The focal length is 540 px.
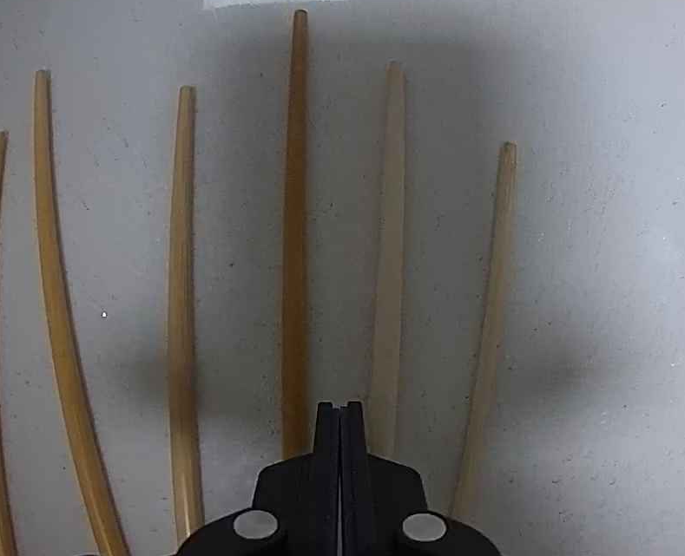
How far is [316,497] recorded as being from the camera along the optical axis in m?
0.09

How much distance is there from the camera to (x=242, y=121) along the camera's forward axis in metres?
0.15

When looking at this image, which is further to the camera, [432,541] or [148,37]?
[148,37]

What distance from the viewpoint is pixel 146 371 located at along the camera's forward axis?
140 millimetres

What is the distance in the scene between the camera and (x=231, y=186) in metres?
0.15

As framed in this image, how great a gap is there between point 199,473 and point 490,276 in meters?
0.10

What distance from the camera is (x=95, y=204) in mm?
147

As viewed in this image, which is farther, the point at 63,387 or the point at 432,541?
the point at 63,387

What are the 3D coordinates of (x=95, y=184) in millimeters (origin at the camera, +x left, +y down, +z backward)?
(75, -29, -148)

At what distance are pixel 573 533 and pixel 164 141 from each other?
16.6 cm

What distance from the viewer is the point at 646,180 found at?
0.15 m

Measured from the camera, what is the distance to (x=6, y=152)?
0.15 metres

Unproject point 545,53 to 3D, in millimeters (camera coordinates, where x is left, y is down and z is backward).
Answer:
(-65, -72, -152)

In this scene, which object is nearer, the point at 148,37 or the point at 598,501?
the point at 598,501

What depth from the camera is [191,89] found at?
15.0 centimetres

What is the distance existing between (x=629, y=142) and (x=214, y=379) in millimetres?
144

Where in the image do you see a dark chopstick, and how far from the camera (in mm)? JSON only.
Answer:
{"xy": [297, 225], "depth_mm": 145}

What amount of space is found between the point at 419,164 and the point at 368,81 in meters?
0.03
